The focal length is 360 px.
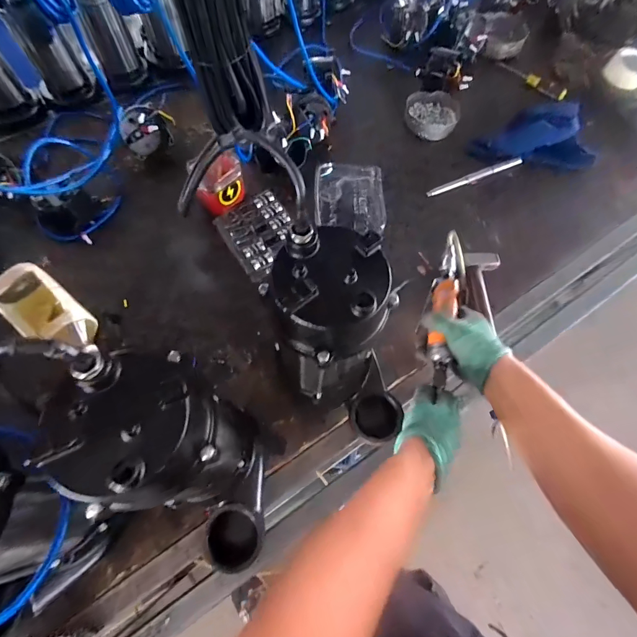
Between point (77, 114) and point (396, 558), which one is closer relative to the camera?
point (396, 558)

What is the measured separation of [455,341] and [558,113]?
73.2cm

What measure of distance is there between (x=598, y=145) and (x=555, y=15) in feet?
1.544

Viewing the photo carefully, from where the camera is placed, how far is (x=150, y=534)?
0.545 metres

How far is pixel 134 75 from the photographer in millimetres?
885

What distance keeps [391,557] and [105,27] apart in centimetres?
110.8

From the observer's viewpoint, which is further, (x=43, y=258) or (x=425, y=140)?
(x=425, y=140)

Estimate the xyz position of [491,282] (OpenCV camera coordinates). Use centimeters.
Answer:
(33.7, -7.0, 71.1)

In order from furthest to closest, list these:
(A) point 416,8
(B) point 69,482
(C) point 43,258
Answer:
(A) point 416,8, (C) point 43,258, (B) point 69,482

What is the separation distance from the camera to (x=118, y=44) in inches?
32.70

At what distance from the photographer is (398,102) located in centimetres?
93.0

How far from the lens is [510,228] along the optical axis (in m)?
0.795

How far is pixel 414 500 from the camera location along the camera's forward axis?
0.351 meters

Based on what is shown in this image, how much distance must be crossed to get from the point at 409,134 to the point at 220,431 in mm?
804

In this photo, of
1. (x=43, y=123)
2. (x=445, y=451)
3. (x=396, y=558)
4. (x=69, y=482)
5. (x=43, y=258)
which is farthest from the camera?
(x=43, y=123)

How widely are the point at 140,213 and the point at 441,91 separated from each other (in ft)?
2.563

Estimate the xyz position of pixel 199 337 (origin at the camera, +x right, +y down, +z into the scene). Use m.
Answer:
(-0.220, 0.035, 0.675)

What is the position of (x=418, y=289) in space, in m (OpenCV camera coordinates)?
(0.198, -0.057, 0.718)

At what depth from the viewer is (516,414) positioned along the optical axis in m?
0.426

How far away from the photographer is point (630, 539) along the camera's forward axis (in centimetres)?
32.3

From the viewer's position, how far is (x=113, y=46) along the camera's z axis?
82.6 centimetres

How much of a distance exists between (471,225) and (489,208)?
65 millimetres

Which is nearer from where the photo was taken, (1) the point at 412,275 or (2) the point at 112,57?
(1) the point at 412,275
